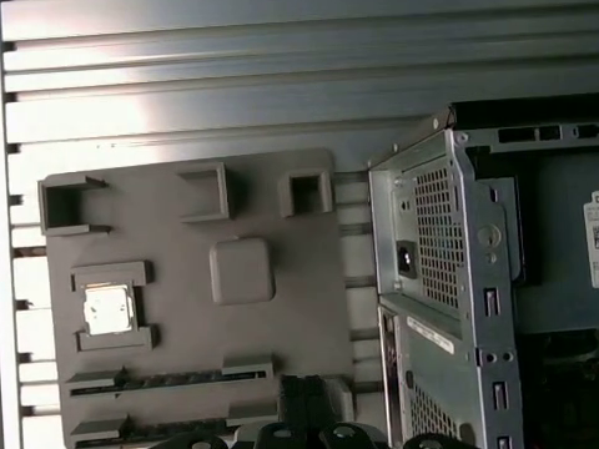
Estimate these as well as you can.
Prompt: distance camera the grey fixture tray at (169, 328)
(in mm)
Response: I'd say 361 millimeters.

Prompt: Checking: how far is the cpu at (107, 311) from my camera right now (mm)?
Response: Approximately 346 millimeters.

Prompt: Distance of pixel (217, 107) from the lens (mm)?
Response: 372 millimeters or so.

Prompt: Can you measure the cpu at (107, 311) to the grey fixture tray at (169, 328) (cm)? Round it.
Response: It's about 5 centimeters.

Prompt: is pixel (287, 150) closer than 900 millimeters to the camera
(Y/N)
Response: Y

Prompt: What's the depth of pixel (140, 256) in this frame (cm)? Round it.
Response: 36 centimeters.

